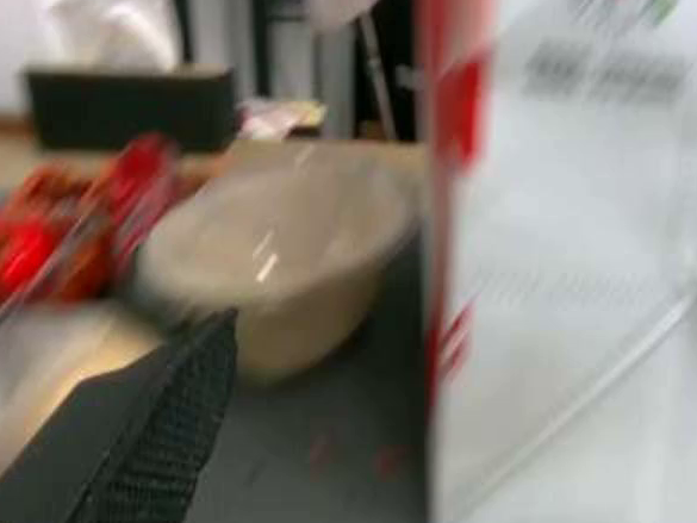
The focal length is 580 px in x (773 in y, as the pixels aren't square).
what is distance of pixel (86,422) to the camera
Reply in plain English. Roughly 0.090 m from the viewpoint.
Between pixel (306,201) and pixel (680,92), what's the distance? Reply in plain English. Roughly 0.266 m in a straight line.
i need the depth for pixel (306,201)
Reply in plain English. It's about 0.417 m away.
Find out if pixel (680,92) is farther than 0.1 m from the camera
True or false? True.
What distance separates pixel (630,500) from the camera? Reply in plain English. 0.239 m from the camera.
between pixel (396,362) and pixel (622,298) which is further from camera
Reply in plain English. Pixel (396,362) is deeper.
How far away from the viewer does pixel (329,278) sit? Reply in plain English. About 0.316 m.
